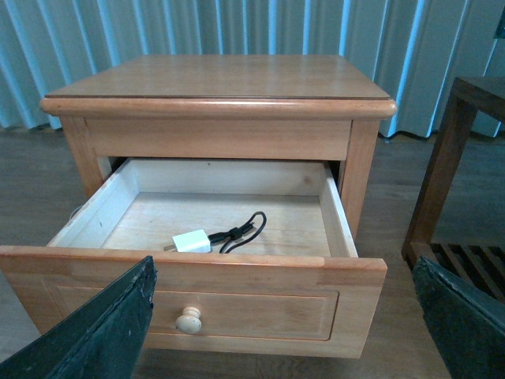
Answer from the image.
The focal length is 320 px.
Taking the gripper as zero, is the round knob's sideways error toward the camera's right or left?

Left

Shifting the gripper to the camera's right: is that moving closer to the round knob?

No

